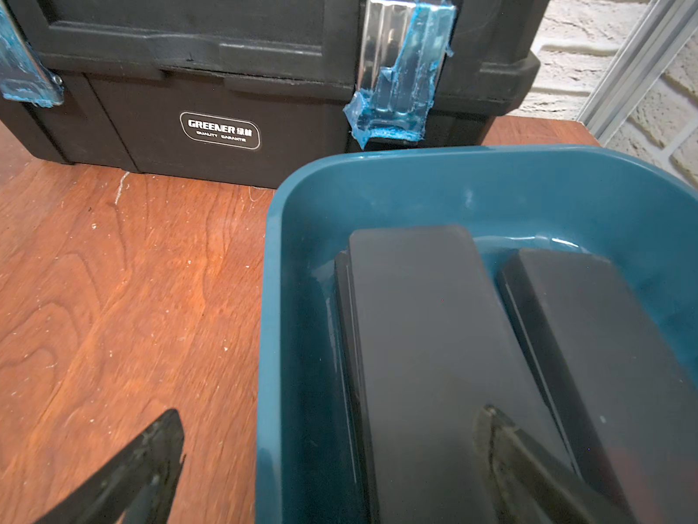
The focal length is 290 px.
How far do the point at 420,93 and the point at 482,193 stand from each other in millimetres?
77

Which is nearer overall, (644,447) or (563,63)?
(644,447)

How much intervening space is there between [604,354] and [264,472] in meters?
0.184

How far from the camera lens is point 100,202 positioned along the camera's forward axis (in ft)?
0.733

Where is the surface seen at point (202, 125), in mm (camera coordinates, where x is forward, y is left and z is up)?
(204, 106, 92)

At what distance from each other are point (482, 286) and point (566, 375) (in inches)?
2.42

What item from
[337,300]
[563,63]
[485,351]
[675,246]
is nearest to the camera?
[485,351]

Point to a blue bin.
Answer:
[265, 317]

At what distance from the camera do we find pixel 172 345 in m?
0.169

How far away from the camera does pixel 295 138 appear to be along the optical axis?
20.7cm

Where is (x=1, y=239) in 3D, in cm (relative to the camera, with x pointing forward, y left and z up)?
(19.7, 25.4, 1.5)

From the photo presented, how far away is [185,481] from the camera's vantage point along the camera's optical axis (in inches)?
5.26

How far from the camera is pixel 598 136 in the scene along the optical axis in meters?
0.414

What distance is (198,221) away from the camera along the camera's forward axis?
0.727ft

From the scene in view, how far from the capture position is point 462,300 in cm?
15.4

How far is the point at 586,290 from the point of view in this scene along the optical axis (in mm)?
192

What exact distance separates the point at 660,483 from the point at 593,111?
43.6 centimetres

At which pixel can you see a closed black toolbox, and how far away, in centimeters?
(217, 90), 18.1 centimeters

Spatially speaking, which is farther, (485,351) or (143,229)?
(143,229)
